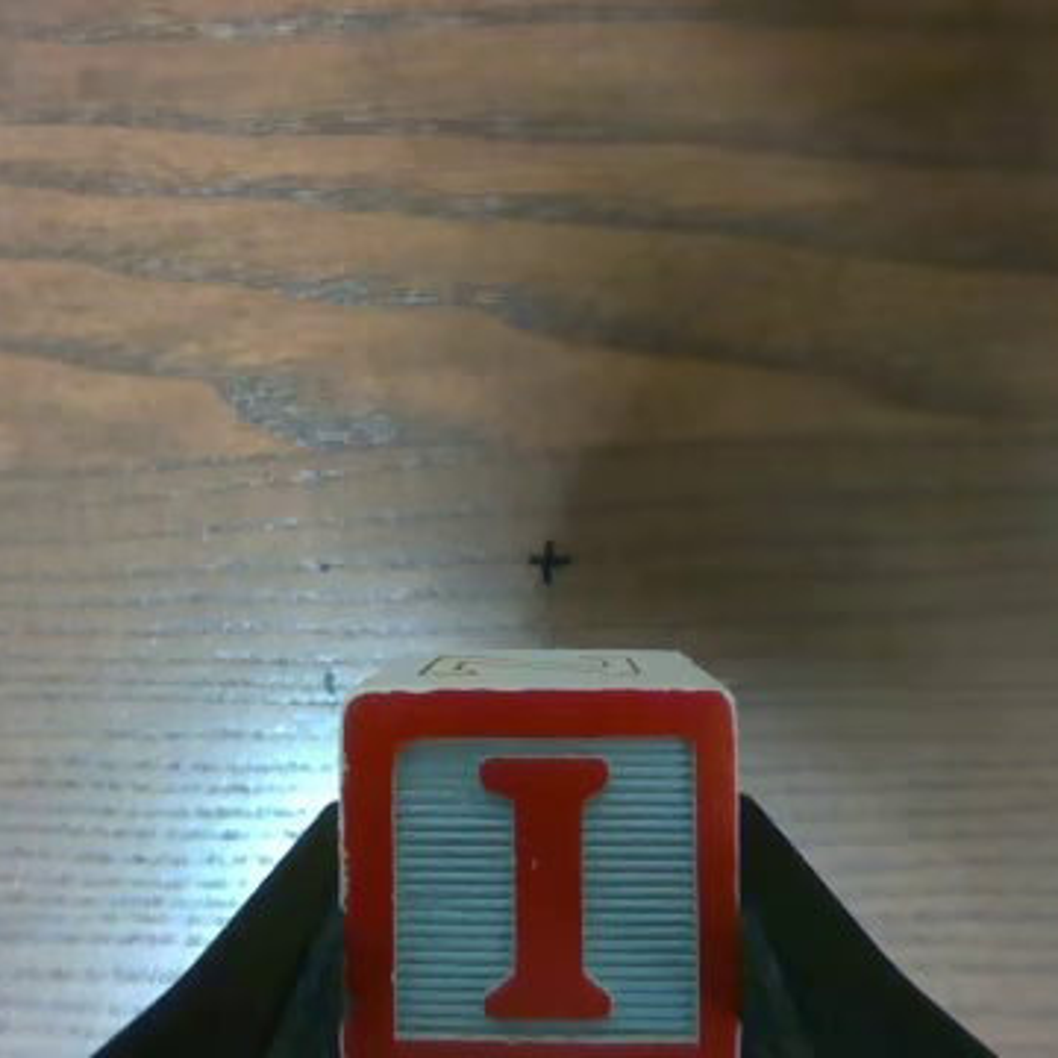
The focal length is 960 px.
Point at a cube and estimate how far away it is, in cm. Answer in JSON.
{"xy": [542, 839], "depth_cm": 7.1}
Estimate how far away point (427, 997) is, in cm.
7.1
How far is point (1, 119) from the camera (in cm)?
14.6
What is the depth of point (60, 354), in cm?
14.7
